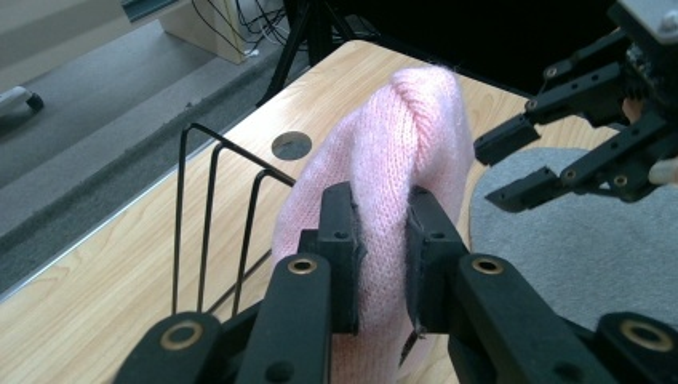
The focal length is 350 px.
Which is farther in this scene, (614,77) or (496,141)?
(496,141)

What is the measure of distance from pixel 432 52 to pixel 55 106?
5.104 ft

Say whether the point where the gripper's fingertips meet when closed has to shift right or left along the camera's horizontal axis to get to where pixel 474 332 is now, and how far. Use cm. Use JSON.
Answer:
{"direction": "right", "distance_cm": 1.6}

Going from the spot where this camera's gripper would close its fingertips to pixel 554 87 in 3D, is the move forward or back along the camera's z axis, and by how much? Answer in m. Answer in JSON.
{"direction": "forward", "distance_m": 0.104}

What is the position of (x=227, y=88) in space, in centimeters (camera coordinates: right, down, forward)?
(-47.0, -43.4, 145.5)

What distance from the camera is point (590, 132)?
0.419 metres

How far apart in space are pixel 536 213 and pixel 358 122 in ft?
1.001

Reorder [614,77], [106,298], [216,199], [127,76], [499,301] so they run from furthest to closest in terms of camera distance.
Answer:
[127,76]
[216,199]
[106,298]
[614,77]
[499,301]

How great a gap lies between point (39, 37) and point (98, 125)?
410 mm

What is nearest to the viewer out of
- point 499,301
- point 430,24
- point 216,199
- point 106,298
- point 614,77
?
point 499,301

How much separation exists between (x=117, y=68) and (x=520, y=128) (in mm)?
1825

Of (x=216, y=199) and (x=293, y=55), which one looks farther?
(x=293, y=55)

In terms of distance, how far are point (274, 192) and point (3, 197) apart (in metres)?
1.278

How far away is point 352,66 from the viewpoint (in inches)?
20.51

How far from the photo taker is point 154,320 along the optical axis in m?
0.300

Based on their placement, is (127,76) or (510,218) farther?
(127,76)

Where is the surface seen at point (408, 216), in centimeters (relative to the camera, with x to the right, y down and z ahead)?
(1.8, 0.7, 9.2)

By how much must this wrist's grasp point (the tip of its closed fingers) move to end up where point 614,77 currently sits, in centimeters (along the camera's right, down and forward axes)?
(14.3, -7.1, 7.7)

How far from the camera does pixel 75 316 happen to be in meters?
0.305

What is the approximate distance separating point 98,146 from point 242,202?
1.195m

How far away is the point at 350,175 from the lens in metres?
0.112

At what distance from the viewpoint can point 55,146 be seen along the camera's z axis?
1268mm

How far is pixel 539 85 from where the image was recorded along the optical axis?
3.988 ft

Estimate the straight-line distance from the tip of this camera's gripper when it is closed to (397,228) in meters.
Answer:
0.023

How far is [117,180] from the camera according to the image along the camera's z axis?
1.167m

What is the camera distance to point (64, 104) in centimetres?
141.4

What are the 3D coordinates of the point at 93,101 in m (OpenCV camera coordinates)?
(-1.018, -0.375, 1.424)
